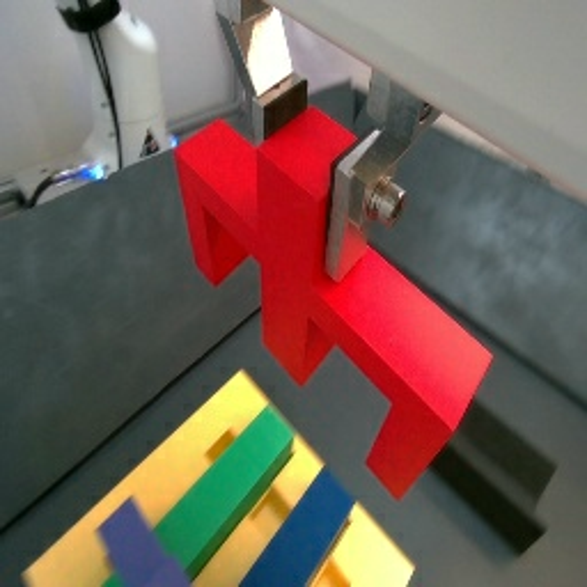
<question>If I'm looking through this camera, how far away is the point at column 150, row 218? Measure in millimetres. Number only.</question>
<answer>456</answer>
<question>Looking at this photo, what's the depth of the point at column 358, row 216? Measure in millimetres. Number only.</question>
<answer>113</answer>
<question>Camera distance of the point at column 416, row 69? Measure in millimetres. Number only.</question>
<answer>69</answer>
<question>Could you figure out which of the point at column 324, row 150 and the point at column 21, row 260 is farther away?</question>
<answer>point at column 21, row 260</answer>
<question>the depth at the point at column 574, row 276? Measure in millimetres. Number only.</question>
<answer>534</answer>
